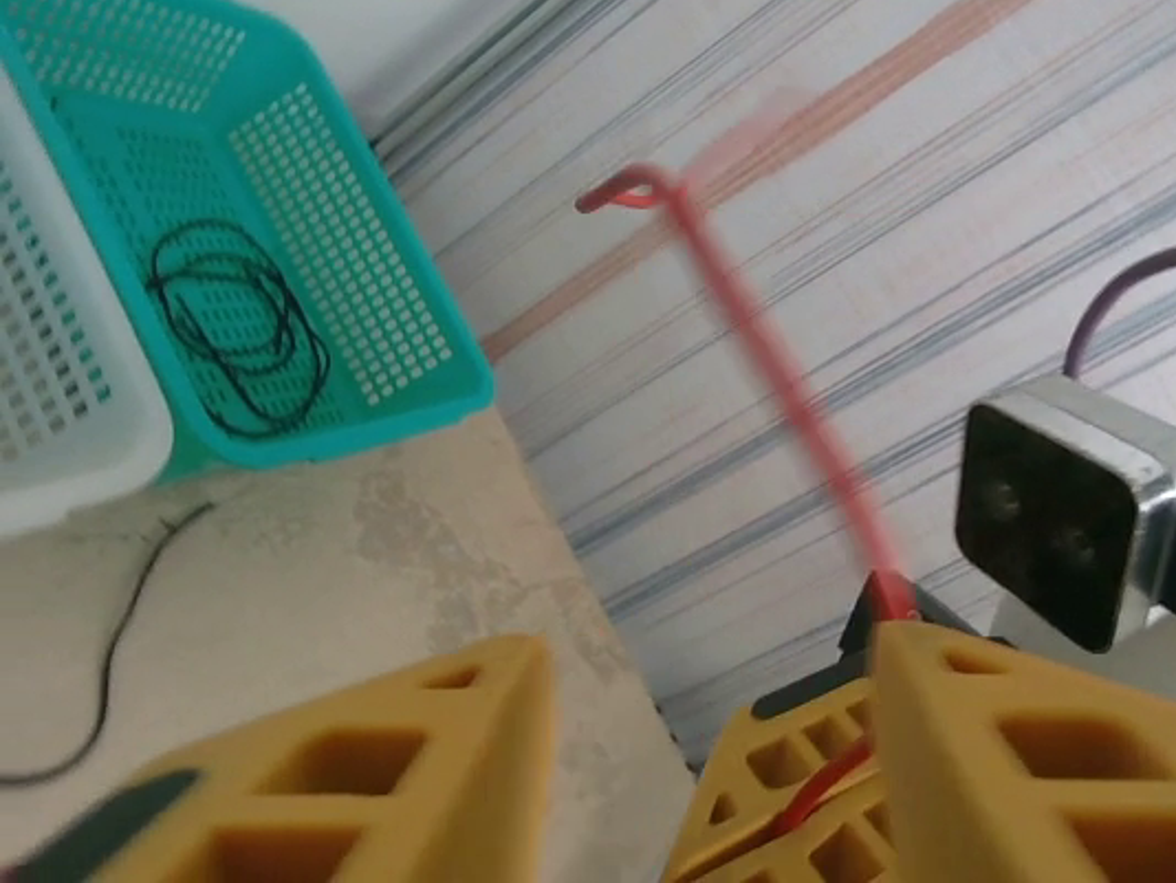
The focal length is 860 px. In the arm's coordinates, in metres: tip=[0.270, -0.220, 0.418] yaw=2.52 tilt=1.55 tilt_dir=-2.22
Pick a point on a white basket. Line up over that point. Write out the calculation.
White basket: pixel (84, 419)
Going straight down, the gripper lands: below the picture
Gap right in the picture ≈ -0.062 m
Gap up in the picture ≈ 0.265 m
Picture right, in the arm's axes = (cos(yaw), sin(yaw)) = (cos(2.52), sin(2.52)) = (-0.813, 0.582)
Picture up, in the arm's axes = (-sin(yaw), cos(yaw)) = (-0.582, -0.813)
Move = gap right × picture right + gap up × picture up = -0.062 × (-0.813, 0.582) + 0.265 × (-0.582, -0.813) = (-0.104, -0.252) m
Goal = tip + move = (0.270, -0.220) + (-0.104, -0.252) = (0.166, -0.472) m
Length of the move = √((-0.104)² + (-0.252)²) = 0.273 m
Lined up before the move (within 0.02 m)? 0.273 ≥ 0.02, so no
